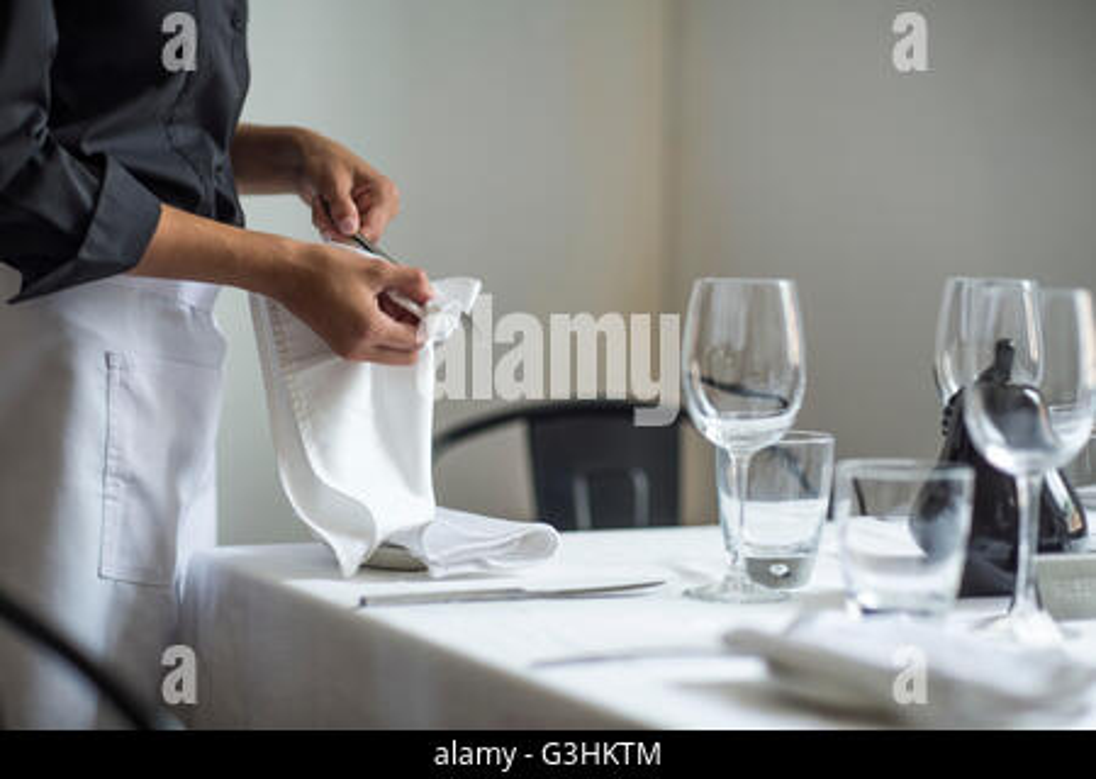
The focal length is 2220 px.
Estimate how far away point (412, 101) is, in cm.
366.1
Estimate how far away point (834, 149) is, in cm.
360.8
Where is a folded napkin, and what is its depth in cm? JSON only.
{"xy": [376, 446], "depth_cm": 180.3}
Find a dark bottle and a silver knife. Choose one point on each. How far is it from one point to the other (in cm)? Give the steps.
Dark bottle: pixel (999, 497), depth ~ 162.6 cm
Silver knife: pixel (505, 595), depth ~ 162.1 cm
Gap in the image plane ~ 36.9 cm
Depth gap = 162.6 - 162.1 = 0.5 cm
Total distance = sqrt(gap in the image plane**2 + depth gap**2) = sqrt(36.9**2 + 0.5**2) = 36.9 cm
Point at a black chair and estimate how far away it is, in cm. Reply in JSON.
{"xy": [593, 463], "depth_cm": 270.4}
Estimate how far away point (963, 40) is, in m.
3.303
